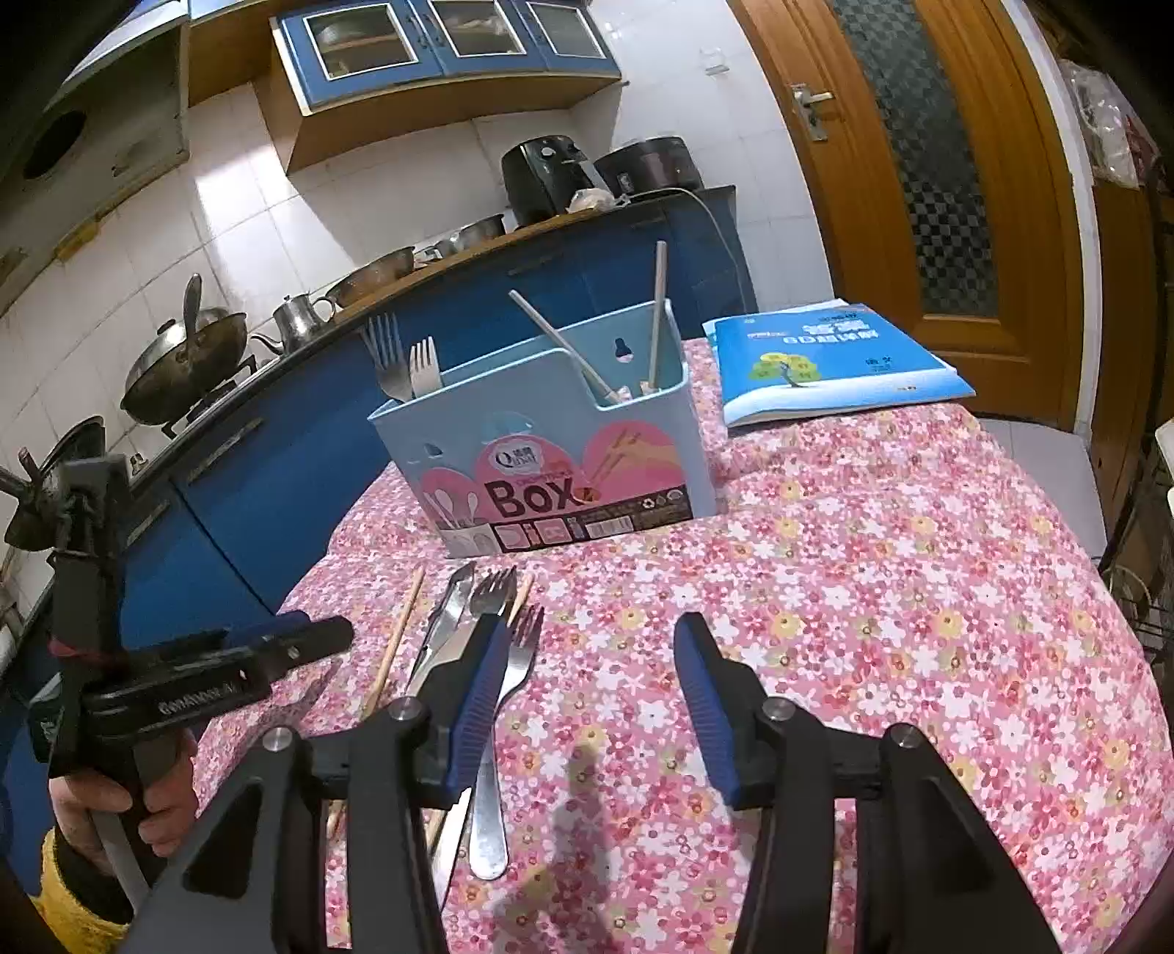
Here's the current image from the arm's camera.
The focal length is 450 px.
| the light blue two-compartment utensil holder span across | 128 millimetres |
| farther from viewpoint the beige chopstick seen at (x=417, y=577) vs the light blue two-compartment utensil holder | The beige chopstick |
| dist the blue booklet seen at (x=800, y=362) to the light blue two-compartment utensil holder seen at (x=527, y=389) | 243 millimetres |
